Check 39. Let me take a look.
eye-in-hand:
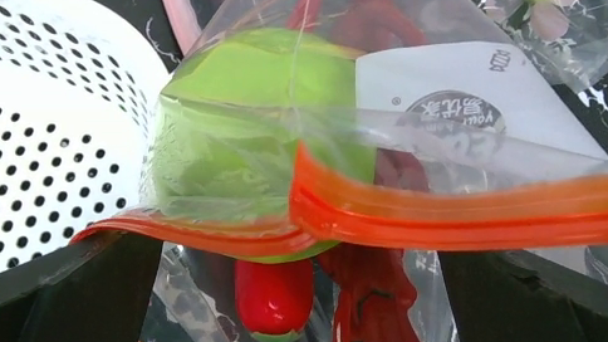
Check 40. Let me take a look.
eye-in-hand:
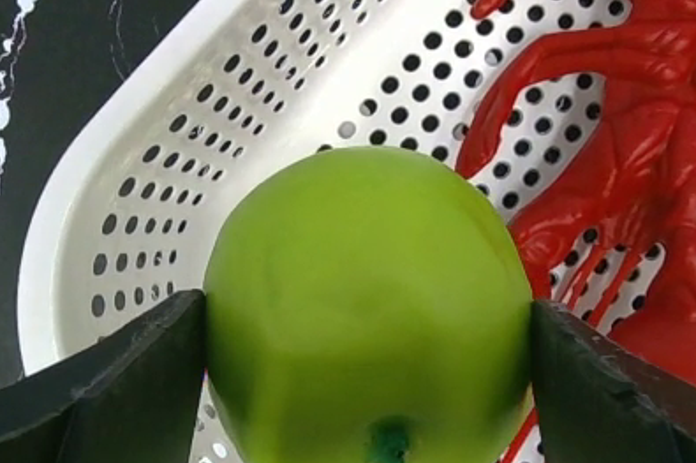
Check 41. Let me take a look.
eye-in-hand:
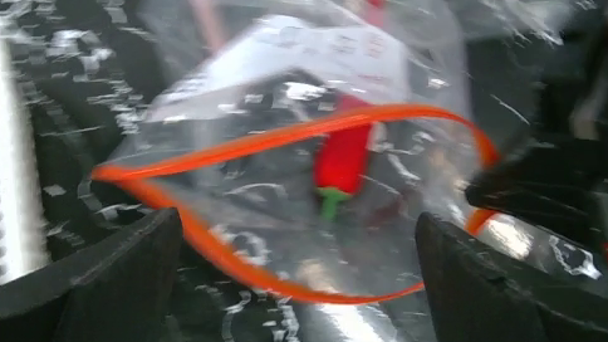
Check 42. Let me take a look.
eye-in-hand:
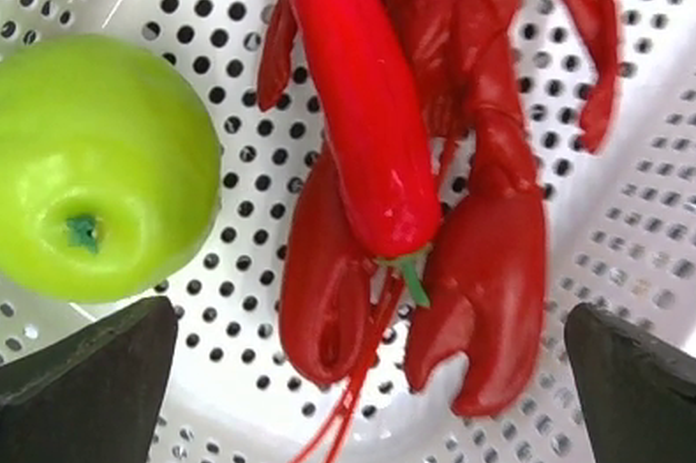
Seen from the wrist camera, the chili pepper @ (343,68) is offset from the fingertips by 1.0 centimeters to the left.
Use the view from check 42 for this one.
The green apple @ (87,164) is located 8.9 centimeters from the end effector's fingertips.
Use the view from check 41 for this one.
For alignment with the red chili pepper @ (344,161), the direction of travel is right.
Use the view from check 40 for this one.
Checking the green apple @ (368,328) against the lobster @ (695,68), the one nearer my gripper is the green apple.
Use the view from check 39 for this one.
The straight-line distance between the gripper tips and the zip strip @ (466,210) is 7.5 centimeters.
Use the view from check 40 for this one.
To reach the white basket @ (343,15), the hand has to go left.
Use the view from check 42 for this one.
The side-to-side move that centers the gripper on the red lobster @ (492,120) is 3.9 centimeters to the right.
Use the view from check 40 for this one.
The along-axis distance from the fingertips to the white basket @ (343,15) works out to 12.5 centimeters.
